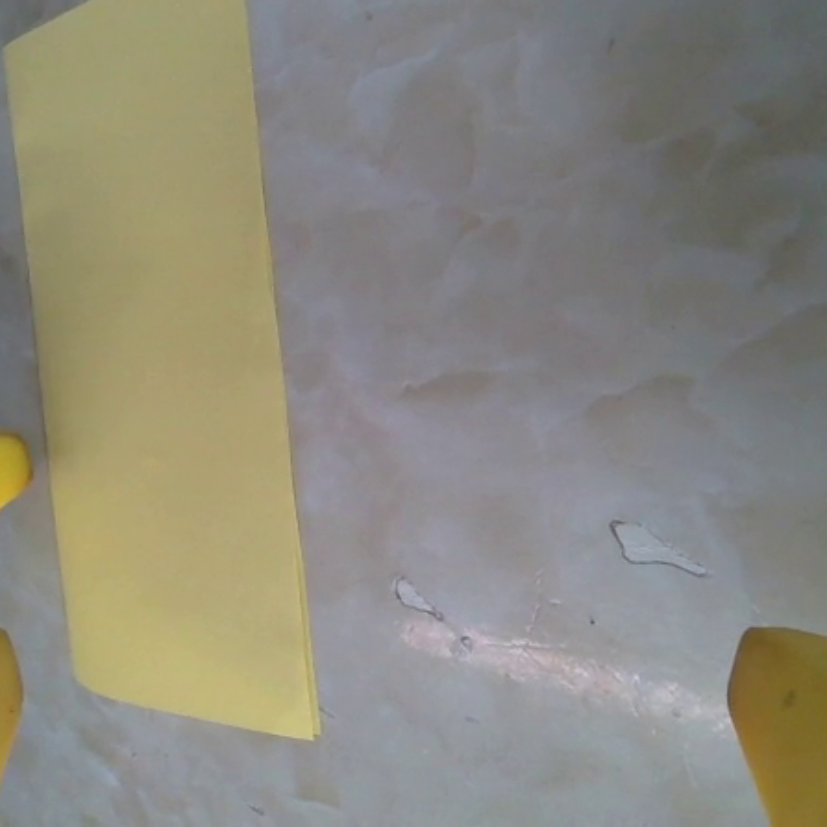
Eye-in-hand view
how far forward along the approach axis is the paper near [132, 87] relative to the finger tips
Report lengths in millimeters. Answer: Approximately 142mm.
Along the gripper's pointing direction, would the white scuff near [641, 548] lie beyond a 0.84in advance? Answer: Yes.
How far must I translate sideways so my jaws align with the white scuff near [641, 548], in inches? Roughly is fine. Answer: 2in to the right.
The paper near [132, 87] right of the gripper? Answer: No.
